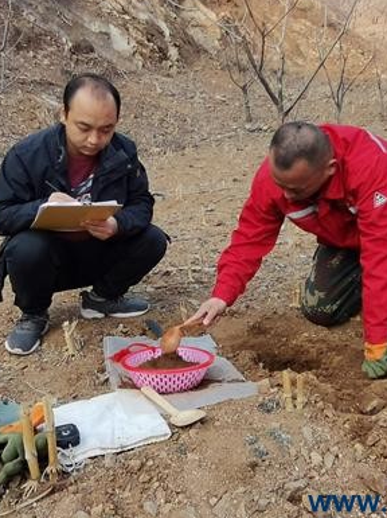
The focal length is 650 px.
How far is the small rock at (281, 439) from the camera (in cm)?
200.0
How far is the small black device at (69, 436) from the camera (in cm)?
194.9
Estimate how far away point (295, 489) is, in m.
1.798
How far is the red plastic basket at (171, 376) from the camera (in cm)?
233.6
